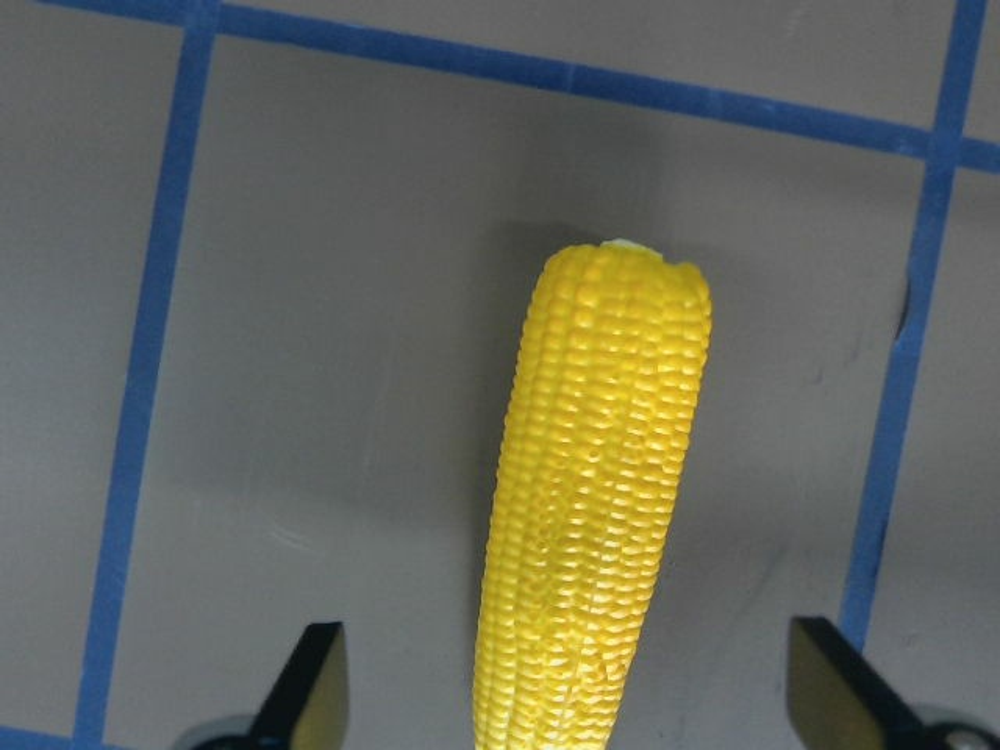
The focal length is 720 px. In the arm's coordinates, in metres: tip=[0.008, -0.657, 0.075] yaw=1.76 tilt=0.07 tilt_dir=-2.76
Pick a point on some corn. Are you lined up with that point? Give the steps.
Corn: at (602, 500)
Going straight down, the gripper lands at: (553, 592)
Offset right in the picture ≈ 0.013 m
Offset up in the picture ≈ 0.025 m
Picture right, in the arm's axes = (cos(yaw), sin(yaw)) = (cos(1.76), sin(1.76)) = (-0.188, 0.982)
Picture up, in the arm's axes = (-sin(yaw), cos(yaw)) = (-0.982, -0.188)
Move = offset right × picture right + offset up × picture up = 0.013 × (-0.188, 0.982) + 0.025 × (-0.982, -0.188) = (-0.027, 0.008) m
Target = tip + move = (0.008, -0.657) + (-0.027, 0.008) = (-0.019, -0.649) m
Distance to move = √((-0.027)² + 0.008²) = 0.028 m
Lined up (within 0.02 m)? 0.028 ≥ 0.02, so no
